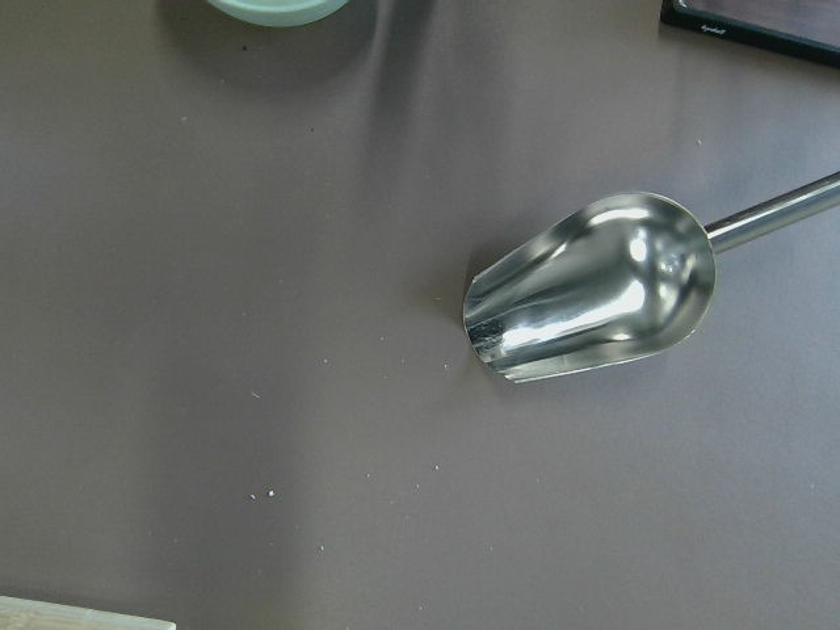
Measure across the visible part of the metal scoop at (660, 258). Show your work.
Physical size: about 19.3 cm
Edge pixels: (479, 357), (764, 202)
Size in pixels = sqrt((764 - 479)^2 + (357 - 202)^2) = 324 px
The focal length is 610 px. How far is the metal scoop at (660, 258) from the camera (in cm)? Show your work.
Depth = focal length * physical size / size in pixels = 610 * 19.3 / 324 = 36.3 cm
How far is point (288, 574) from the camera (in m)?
0.370
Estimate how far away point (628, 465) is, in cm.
39.3
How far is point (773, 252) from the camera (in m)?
0.408
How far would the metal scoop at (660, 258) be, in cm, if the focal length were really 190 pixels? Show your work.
Depth = focal length * physical size / size in pixels = 190 * 19.3 / 324 = 11.3 cm
